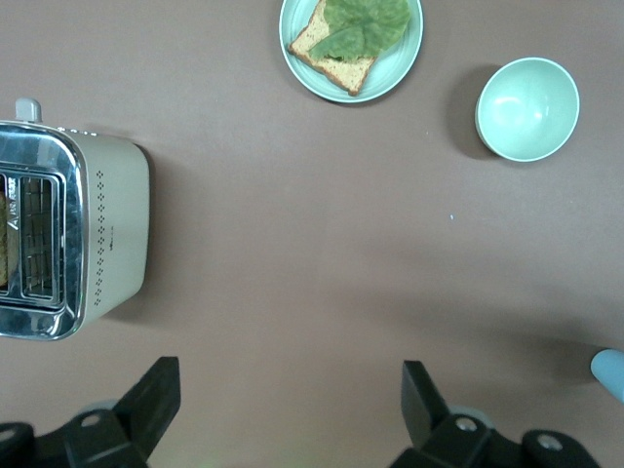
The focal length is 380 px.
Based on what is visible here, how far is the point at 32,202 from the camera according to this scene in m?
0.429

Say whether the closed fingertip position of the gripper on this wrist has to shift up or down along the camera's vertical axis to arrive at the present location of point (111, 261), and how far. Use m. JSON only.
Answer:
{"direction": "up", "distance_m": 0.032}

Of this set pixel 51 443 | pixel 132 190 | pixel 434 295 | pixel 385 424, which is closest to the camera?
pixel 51 443

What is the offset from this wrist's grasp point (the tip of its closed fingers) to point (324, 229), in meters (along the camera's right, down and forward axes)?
(0.025, -0.076, 0.428)

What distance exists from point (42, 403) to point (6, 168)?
46.1 cm

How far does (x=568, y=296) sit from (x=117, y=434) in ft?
2.236

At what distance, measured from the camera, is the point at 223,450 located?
66.3 centimetres

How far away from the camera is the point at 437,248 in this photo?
593 millimetres

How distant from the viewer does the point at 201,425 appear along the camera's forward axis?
65.5 cm

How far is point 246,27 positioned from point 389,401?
63.2 centimetres

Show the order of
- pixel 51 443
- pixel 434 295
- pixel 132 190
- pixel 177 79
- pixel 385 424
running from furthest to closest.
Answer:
pixel 385 424 > pixel 434 295 > pixel 177 79 > pixel 132 190 > pixel 51 443

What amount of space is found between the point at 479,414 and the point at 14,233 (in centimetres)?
72.6

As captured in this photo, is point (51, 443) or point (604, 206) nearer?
point (51, 443)

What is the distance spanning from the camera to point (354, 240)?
1.949 ft

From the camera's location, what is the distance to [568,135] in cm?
50.8

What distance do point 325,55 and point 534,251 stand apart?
0.434 m

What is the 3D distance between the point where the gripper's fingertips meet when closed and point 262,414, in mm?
547

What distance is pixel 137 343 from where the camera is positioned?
63.3 centimetres

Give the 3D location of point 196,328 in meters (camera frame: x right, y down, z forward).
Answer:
(-0.197, 0.149, 0.625)

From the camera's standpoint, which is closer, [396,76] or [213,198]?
[396,76]

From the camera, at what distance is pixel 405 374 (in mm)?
144

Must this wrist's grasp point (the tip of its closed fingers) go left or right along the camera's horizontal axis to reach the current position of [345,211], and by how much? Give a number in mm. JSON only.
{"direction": "right", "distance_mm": 58}

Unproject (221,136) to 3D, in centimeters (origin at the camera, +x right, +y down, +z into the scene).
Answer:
(-14.2, -15.4, 57.3)

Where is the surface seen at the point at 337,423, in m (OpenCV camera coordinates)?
(0.039, 0.319, 0.647)

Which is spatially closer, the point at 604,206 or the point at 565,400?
the point at 604,206

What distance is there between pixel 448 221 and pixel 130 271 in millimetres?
482

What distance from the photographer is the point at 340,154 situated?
1.879ft
